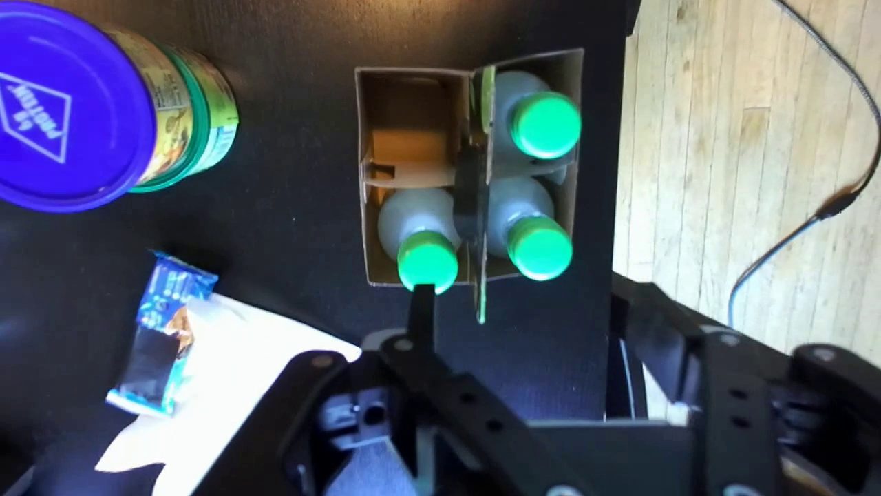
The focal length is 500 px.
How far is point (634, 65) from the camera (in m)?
1.109
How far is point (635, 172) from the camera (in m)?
1.175
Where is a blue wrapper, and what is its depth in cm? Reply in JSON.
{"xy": [161, 331], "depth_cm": 36.7}
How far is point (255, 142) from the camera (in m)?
0.350
